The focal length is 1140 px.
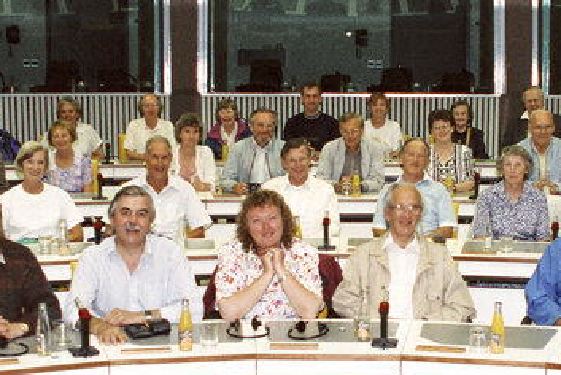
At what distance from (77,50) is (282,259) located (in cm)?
955

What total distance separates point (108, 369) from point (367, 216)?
14.1ft

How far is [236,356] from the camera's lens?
4742 millimetres

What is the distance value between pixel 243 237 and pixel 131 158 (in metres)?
5.83

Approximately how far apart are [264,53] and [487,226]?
22.9 feet

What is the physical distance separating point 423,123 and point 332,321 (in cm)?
795

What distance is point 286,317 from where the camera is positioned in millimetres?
5450

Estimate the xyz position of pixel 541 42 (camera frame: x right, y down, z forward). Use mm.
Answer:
(2991, -1671, 12867)

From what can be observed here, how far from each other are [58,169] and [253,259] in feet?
12.3

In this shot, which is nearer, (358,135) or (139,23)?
(358,135)

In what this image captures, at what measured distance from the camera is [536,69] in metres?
12.7

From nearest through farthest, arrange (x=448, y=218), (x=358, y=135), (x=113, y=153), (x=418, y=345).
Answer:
(x=418, y=345)
(x=448, y=218)
(x=358, y=135)
(x=113, y=153)

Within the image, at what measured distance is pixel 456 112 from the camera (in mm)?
10242

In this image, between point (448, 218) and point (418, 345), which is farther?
point (448, 218)

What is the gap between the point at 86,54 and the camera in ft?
46.4

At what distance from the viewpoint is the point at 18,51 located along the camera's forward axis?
14563 mm

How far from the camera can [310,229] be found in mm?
7719

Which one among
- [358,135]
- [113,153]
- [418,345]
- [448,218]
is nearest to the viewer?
[418,345]

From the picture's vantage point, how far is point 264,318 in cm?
539

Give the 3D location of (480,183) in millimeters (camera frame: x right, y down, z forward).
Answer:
(1742, -34, 9798)

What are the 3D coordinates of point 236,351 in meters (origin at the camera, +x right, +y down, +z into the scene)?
(-0.18, 0.69, 4.77)

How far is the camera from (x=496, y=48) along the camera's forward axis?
12820mm
